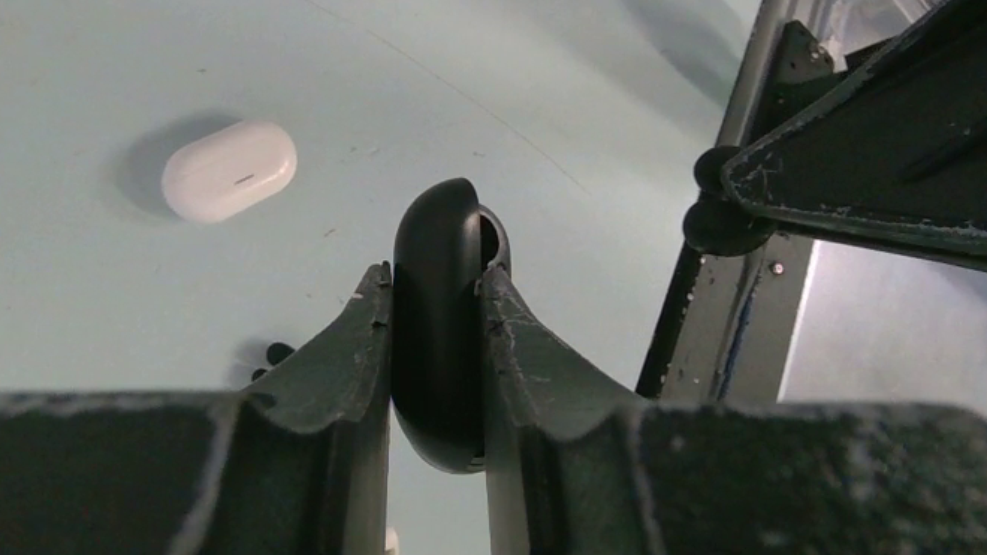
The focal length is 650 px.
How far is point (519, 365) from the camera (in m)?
0.089
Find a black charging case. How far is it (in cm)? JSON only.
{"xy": [441, 320], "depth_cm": 11.0}
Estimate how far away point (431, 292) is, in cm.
12.7
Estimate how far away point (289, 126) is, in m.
0.353
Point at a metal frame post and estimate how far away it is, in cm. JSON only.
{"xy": [760, 54], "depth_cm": 57.0}
